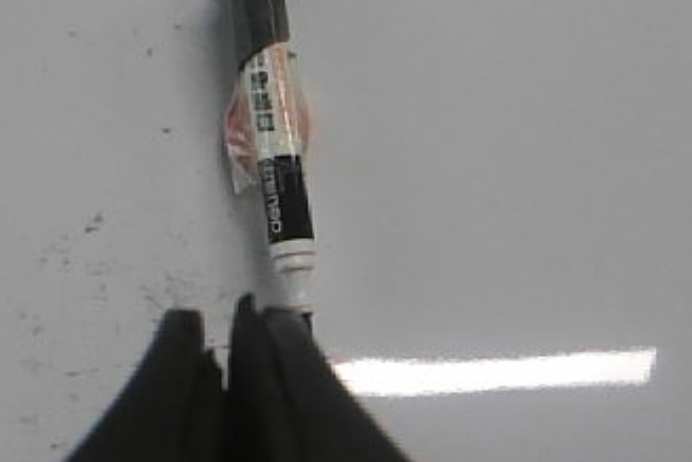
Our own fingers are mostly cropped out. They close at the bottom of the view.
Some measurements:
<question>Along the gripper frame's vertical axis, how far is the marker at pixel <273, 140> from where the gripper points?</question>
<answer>Go 4.2 centimetres down.</answer>
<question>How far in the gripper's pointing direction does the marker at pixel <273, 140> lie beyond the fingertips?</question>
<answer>That'd be 21.8 centimetres.</answer>
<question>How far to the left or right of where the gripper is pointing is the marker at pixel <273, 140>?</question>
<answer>Something like 1.6 centimetres right.</answer>
